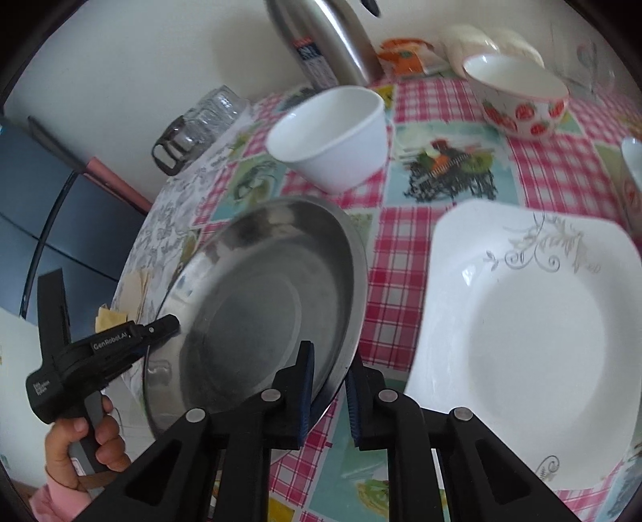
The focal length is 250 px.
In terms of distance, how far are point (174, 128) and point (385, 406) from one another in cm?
65.3

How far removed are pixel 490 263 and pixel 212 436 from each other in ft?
0.555

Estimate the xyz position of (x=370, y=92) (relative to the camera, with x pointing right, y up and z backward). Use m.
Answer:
(0.041, 0.174, -0.172)

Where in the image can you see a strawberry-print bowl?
(521, 96)

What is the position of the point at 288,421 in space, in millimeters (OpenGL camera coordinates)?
(-12, -43, -68)

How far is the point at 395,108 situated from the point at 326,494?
399mm

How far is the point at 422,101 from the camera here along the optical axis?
0.751 ft

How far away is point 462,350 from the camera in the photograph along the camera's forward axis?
0.126m

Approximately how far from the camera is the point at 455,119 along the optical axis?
19.9 cm

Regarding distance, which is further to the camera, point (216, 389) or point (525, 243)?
point (216, 389)

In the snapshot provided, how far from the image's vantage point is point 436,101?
0.720 feet

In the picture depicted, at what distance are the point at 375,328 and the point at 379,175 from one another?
144mm

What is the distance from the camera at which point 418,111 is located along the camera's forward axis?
0.225 m

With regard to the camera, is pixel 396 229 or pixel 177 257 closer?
pixel 396 229

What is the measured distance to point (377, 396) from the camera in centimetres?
7.7

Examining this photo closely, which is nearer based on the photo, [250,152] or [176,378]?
[176,378]

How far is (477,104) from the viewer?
0.192 metres

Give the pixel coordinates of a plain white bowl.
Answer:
(332, 136)

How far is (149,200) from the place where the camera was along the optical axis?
48.46 inches
